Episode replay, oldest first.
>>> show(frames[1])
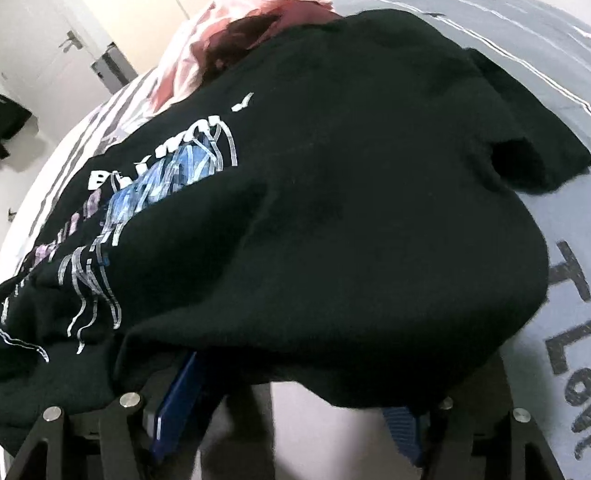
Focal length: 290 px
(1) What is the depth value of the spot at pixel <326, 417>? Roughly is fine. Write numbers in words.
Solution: one hundred one millimetres
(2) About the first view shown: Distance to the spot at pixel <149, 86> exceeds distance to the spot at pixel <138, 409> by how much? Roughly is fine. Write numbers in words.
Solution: four hundred ninety-three millimetres
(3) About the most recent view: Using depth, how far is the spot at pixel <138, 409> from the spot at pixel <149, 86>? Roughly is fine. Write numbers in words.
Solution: seven hundred thirteen millimetres
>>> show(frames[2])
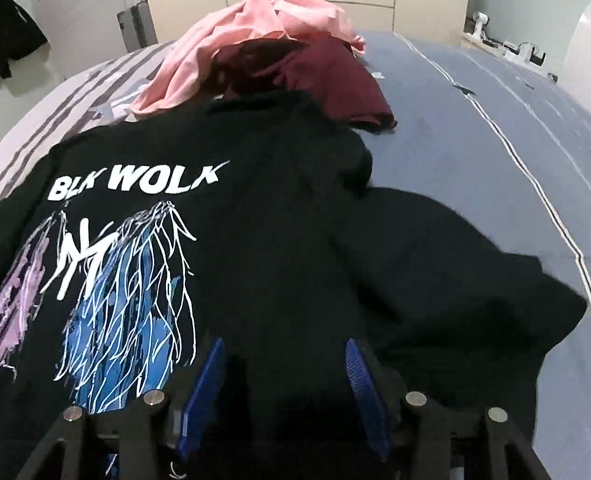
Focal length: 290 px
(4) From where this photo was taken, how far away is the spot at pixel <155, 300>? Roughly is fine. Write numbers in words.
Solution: one hundred fifty-eight millimetres
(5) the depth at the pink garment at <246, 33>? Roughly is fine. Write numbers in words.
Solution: two hundred ninety-four millimetres
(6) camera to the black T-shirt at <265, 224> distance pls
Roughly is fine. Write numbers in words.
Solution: one hundred eighty-four millimetres
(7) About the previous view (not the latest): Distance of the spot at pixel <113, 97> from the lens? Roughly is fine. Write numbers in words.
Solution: seven hundred twenty-one millimetres
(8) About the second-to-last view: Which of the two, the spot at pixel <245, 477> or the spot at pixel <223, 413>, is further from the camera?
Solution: the spot at pixel <223, 413>
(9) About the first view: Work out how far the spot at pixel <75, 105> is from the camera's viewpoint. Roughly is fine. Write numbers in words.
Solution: one thousand six hundred eighteen millimetres
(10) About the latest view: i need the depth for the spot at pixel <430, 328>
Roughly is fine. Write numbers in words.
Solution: one hundred thirty-three millimetres
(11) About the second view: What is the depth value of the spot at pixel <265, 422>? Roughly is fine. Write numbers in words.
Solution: one hundred eleven millimetres
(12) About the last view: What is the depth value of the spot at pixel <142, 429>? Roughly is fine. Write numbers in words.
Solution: fifty-five millimetres
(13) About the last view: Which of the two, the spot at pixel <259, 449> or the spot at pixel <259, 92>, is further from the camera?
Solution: the spot at pixel <259, 92>
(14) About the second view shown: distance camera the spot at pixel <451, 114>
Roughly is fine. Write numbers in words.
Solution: three hundred twenty-five millimetres
